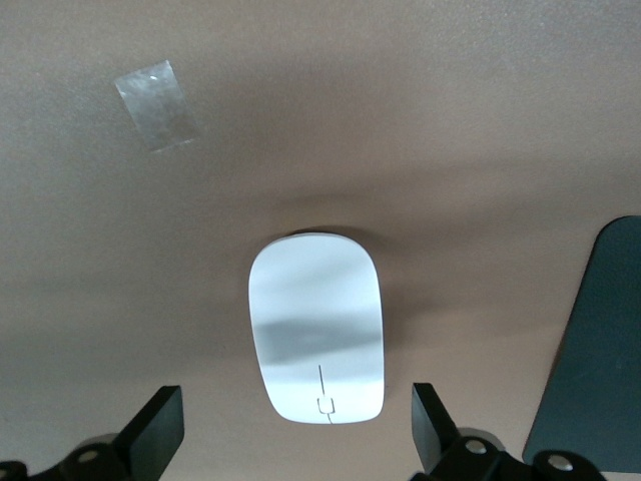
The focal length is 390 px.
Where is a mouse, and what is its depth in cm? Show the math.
Position in the image: (317, 341)
Edge pixels: (252, 335), (382, 323)
Size in pixels = √((382 - 252)² + (335 - 323)²) = 131 px
Actual size ≈ 5.9 cm
Distance = focal length · actual size / size in pixels = 390 · 5.9 / 131 = 17.6 cm
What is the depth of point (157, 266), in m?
0.184
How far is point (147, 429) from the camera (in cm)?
12.1
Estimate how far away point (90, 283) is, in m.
0.190
